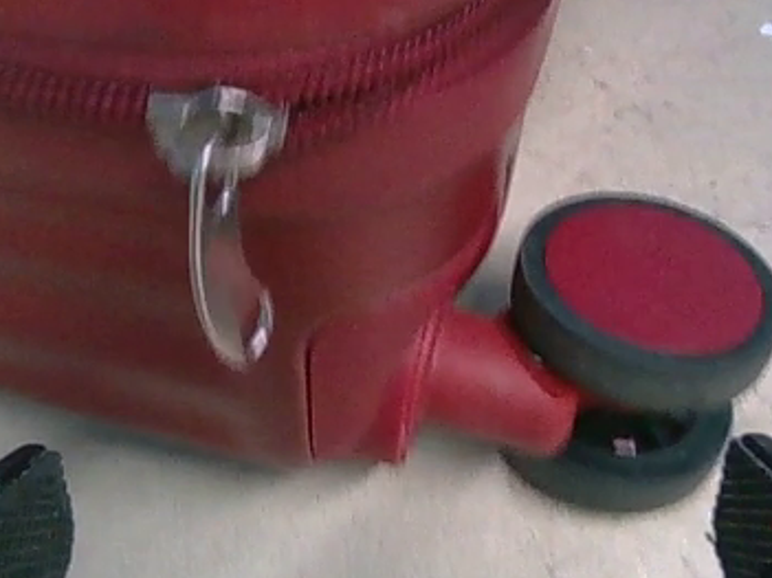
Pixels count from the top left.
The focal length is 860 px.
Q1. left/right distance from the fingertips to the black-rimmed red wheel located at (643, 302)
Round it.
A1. 5 cm right

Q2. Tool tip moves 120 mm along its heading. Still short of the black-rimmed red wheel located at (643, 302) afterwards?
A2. no

